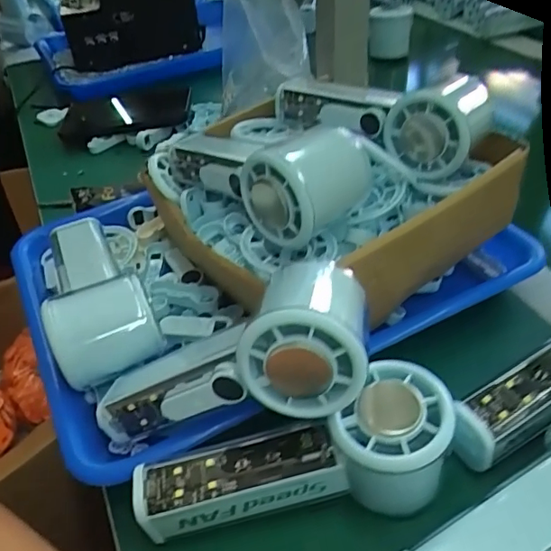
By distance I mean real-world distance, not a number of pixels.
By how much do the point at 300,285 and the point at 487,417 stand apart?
0.12 m

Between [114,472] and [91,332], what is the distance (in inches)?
3.22

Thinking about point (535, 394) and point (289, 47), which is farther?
point (289, 47)

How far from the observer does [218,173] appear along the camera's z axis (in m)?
0.35

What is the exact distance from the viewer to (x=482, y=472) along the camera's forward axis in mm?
273

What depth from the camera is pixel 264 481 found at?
0.25 m

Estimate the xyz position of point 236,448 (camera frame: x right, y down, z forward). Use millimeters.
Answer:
(-19, 85, 262)

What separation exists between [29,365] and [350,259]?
58.9 cm

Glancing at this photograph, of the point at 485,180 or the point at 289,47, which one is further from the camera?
the point at 289,47

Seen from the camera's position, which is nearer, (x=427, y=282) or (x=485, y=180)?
(x=485, y=180)

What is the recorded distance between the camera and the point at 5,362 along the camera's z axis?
0.74 meters

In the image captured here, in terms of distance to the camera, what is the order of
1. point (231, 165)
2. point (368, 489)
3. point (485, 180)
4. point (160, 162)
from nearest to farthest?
point (368, 489)
point (485, 180)
point (231, 165)
point (160, 162)

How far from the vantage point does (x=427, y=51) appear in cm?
90.2

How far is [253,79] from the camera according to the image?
19.98 inches

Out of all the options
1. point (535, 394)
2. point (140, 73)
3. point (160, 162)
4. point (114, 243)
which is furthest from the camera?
point (140, 73)

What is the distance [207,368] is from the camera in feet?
0.87

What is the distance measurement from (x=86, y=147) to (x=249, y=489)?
45.5 centimetres

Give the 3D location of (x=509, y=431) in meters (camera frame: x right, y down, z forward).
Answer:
(0.116, 0.077, 0.263)

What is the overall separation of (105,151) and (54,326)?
1.030ft

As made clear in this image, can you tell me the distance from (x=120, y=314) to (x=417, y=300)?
194mm

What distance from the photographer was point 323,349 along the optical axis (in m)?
0.23

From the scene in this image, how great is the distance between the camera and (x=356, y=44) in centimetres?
55.0

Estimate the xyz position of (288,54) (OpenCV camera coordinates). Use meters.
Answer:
(0.010, -0.179, 0.434)
